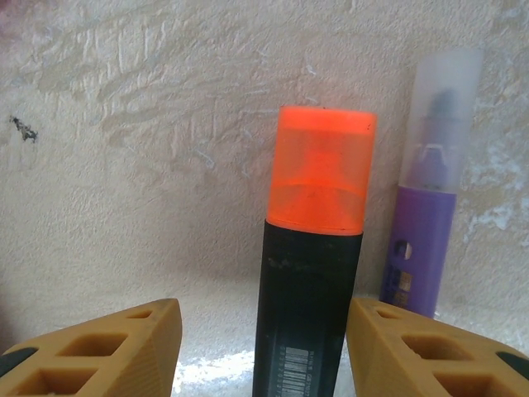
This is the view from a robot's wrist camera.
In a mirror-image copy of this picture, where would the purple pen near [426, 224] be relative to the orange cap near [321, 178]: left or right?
Left
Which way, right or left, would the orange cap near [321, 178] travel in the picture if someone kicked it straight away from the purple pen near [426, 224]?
Left
